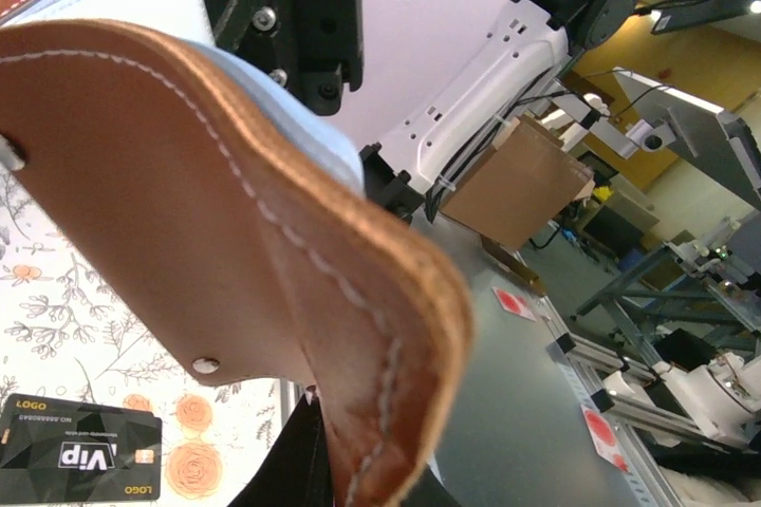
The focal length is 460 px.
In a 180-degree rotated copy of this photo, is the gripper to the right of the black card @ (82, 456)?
no
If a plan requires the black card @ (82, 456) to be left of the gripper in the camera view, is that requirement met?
yes
